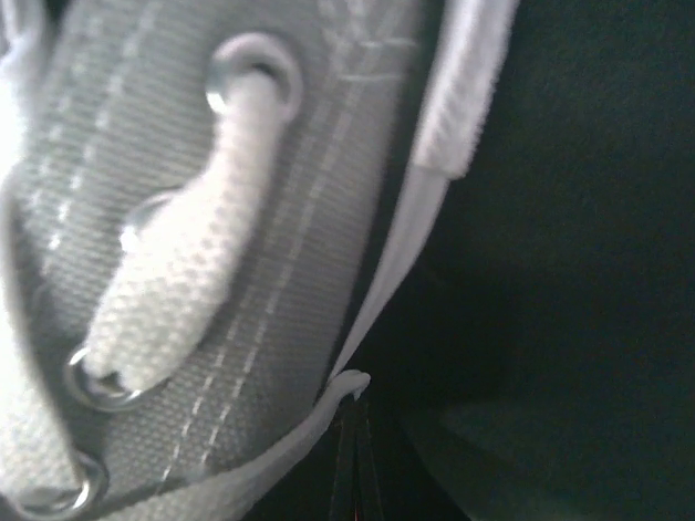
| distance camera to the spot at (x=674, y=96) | 2.6 in |
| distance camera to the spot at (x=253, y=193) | 3.2 in |
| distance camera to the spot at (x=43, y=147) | 2.9 in |
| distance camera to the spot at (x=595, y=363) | 3.1 in |
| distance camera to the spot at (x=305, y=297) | 3.5 in |
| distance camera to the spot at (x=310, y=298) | 3.5 in |
